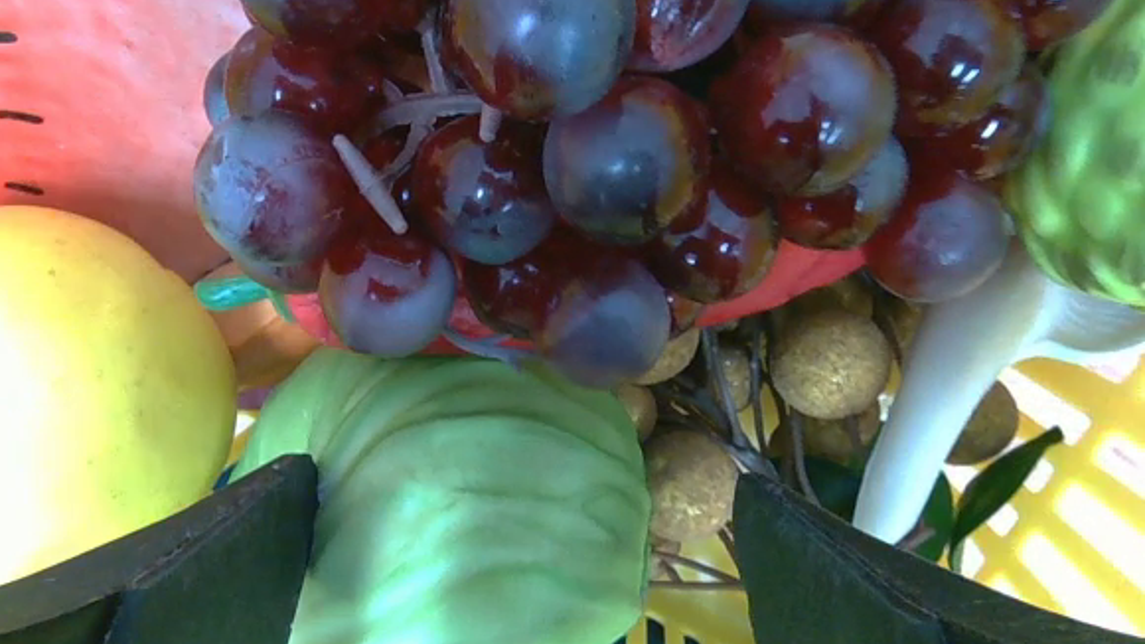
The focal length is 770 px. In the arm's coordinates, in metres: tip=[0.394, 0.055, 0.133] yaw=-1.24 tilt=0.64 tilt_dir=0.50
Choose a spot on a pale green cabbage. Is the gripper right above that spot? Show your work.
Pale green cabbage: pixel (480, 560)
Where the gripper would land: (521, 480)
Error right in the picture ≈ -0.004 m
Error up in the picture ≈ -0.007 m
Picture right, in the arm's axes = (cos(yaw), sin(yaw)) = (cos(-1.24), sin(-1.24)) = (0.325, -0.946)
Picture up, in the arm's axes = (-sin(yaw), cos(yaw)) = (0.946, 0.325)
Move = error right × picture right + error up × picture up = -0.004 × (0.325, -0.946) + (-0.007) × (0.946, 0.325) = (-0.008, 0.002) m
Goal = tip + move = (0.394, 0.055) + (-0.008, 0.002) = (0.386, 0.057) m
Distance to move = √((-0.008)² + 0.002²) = 0.008 m
Lined up (within 0.02 m)? 0.008 < 0.02, so yes
